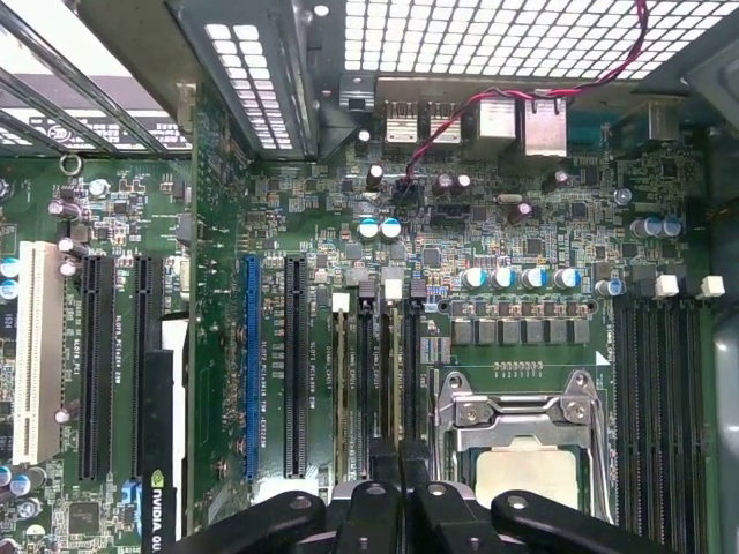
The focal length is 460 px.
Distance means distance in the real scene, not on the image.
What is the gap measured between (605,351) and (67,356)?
230mm

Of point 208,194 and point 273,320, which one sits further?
point 273,320

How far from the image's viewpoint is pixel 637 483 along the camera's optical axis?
7.72 inches

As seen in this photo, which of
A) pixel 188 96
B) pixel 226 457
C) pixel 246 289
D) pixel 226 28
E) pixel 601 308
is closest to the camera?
pixel 226 28

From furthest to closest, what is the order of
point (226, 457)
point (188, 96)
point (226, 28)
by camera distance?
point (226, 457), point (188, 96), point (226, 28)

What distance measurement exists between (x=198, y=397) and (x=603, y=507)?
6.87 inches

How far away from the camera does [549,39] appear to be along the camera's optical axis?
143 mm

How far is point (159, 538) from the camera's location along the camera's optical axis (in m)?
0.121

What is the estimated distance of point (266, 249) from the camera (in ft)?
0.641

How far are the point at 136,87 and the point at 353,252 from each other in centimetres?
9.9

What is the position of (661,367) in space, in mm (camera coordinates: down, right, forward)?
(37, 130, 201)

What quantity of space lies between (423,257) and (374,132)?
2.27 inches

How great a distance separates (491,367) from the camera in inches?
7.79

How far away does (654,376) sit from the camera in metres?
0.199

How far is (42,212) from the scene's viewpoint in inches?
7.49

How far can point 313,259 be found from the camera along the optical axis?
19.6 cm

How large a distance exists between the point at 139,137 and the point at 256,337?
0.298 feet

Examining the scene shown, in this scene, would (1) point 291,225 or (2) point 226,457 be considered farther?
(1) point 291,225

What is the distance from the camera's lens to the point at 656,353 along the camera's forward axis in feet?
0.656

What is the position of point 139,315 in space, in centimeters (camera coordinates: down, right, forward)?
(1.3, -9.4, 18.6)

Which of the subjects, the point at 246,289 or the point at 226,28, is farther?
the point at 246,289

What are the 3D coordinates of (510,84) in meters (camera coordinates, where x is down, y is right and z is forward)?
(-0.075, 0.054, 0.171)

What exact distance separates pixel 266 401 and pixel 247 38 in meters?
0.138
